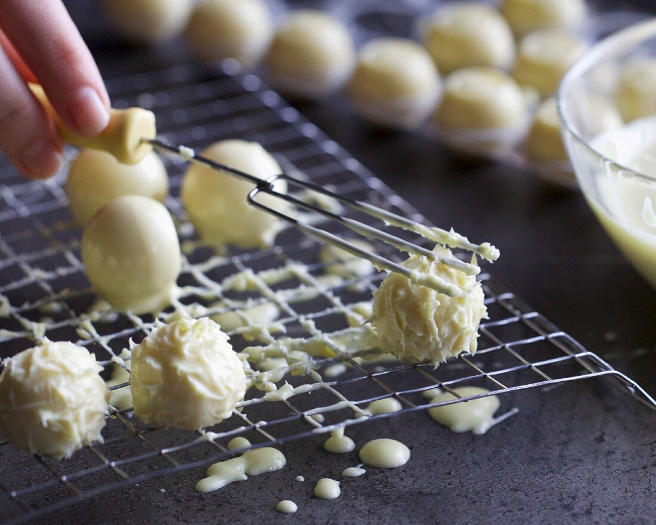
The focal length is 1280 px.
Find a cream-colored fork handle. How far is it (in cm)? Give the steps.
Pixel: (114, 132)
Endpoints: (31, 90), (152, 147)
Span in pixels = √((152 − 31)² + (147 − 90)²) = 134 px
Actual span ≈ 3.7 cm
Distance = focal length × actual span ÷ span in pixels = 1280 × 3.7 ÷ 134 = 35.3 cm
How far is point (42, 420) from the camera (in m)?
0.30
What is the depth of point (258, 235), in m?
0.40
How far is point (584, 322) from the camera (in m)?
0.38
